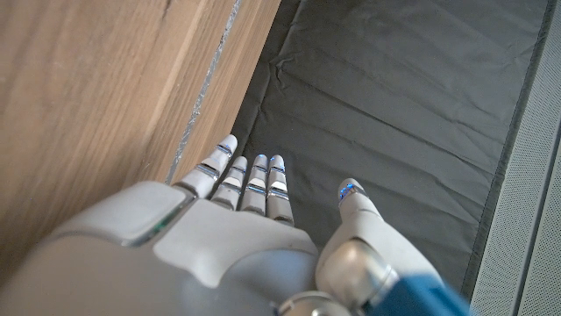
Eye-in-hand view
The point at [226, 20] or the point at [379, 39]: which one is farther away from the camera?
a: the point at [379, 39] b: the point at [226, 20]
a

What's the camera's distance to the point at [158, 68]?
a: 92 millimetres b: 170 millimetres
b

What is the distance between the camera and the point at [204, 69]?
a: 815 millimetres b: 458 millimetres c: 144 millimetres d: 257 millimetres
d

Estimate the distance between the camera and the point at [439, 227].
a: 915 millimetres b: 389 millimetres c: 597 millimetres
c

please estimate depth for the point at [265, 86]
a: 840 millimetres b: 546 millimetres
b

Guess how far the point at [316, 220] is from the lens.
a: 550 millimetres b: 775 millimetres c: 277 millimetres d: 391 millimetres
a

